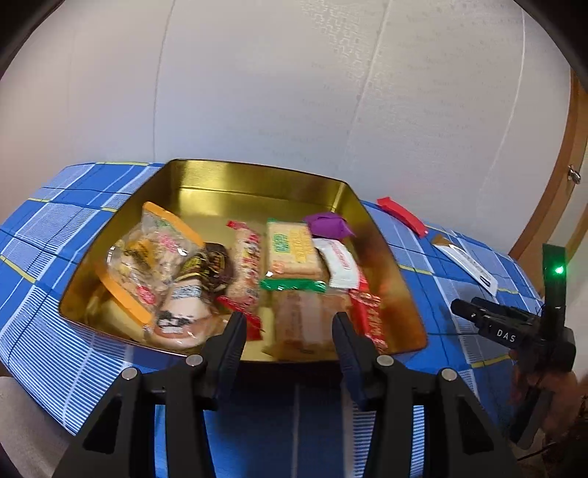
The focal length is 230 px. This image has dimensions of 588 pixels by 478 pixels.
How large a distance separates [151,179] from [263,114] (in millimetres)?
237

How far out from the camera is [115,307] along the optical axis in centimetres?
14.9

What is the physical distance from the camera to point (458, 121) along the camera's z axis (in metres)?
0.318

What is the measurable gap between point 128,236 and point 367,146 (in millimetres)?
420

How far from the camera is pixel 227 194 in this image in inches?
13.02

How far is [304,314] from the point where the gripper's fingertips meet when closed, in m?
0.044

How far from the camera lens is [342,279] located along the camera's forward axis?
22.0 centimetres

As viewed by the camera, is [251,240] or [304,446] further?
[251,240]

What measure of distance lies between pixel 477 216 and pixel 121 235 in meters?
0.764

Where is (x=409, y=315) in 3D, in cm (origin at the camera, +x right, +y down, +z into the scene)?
(10.2, 5.0, 16.8)

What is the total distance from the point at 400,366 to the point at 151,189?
303 millimetres

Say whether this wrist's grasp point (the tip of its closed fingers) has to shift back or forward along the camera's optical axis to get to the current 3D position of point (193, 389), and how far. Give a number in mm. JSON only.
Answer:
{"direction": "back", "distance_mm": 70}

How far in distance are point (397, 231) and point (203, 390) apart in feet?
1.272

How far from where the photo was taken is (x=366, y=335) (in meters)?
0.172

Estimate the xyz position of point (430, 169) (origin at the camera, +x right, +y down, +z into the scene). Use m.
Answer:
(0.314, -0.194, 0.404)

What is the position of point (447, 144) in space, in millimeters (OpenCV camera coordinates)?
(345, -244, 358)

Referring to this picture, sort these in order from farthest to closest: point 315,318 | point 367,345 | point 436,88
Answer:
point 436,88 → point 315,318 → point 367,345

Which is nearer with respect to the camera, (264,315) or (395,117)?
(264,315)

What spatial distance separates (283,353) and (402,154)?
0.438m

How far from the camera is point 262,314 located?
194mm

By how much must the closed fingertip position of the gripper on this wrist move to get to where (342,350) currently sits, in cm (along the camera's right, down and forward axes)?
(2.4, 0.7, -3.8)

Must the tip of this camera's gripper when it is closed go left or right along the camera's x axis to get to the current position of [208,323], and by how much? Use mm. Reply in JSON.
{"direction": "left", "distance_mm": 52}

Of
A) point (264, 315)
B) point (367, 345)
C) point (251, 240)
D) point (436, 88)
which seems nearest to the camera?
point (367, 345)

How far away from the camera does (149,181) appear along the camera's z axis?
230mm

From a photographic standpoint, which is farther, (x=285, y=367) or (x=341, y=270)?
(x=341, y=270)

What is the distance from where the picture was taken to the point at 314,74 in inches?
11.79

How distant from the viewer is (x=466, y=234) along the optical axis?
51.1 centimetres
